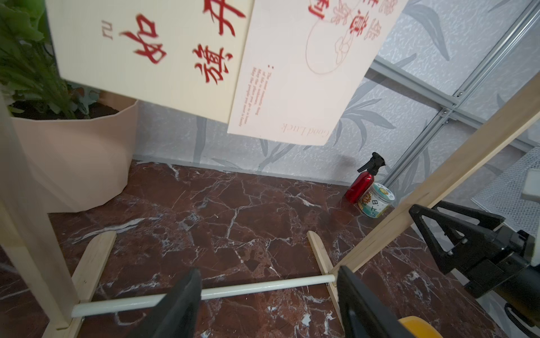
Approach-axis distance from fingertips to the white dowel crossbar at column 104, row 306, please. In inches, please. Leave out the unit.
3
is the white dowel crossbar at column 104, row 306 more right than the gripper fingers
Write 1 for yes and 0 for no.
0
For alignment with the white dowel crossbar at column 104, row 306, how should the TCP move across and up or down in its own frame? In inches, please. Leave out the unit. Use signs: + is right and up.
-8, -7
